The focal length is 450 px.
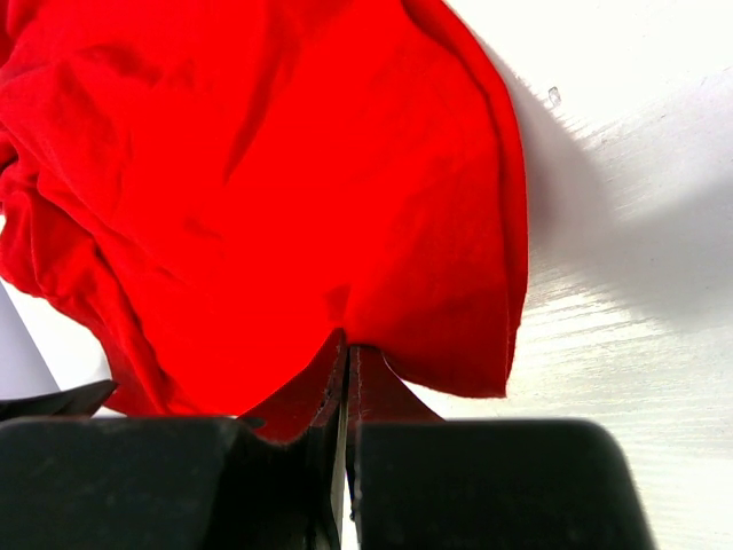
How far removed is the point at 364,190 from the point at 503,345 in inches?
3.20

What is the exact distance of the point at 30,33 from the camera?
31.0 centimetres

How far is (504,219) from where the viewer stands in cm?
15.4

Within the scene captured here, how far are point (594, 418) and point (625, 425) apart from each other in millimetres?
10

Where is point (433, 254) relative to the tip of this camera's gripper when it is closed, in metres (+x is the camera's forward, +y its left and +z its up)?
(0.009, -0.028, 0.027)

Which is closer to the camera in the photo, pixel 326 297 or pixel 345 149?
pixel 345 149

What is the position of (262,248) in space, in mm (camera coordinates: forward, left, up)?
(228, 53, 15)

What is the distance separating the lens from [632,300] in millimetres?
148

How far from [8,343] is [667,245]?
0.889 meters

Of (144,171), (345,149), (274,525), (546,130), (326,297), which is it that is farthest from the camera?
(144,171)

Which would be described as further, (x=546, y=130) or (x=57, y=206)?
(x=57, y=206)

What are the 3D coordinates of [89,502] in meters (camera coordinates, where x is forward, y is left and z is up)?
(0.031, 0.019, -0.015)

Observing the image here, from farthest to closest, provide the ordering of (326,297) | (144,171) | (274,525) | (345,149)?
(144,171), (326,297), (345,149), (274,525)

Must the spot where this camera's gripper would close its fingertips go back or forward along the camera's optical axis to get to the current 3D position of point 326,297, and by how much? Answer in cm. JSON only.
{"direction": "forward", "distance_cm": 6.6}

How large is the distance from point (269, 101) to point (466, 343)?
133 mm

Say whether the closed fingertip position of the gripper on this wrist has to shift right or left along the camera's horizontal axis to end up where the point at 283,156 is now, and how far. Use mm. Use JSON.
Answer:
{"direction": "left", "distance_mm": 33}

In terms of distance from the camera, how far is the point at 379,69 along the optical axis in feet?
0.545

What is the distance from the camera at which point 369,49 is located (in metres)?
0.166

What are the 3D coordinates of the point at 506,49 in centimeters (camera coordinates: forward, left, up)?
(14.5, -4.5, 7.4)

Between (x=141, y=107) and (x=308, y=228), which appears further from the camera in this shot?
(x=141, y=107)

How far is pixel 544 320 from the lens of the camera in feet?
0.554

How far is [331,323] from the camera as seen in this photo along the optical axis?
21.8cm

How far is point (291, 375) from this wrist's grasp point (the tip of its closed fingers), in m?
0.113

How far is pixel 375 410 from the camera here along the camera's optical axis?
8.1cm

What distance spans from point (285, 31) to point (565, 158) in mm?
120

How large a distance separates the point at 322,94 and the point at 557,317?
0.126 metres

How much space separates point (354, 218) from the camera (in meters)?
0.192
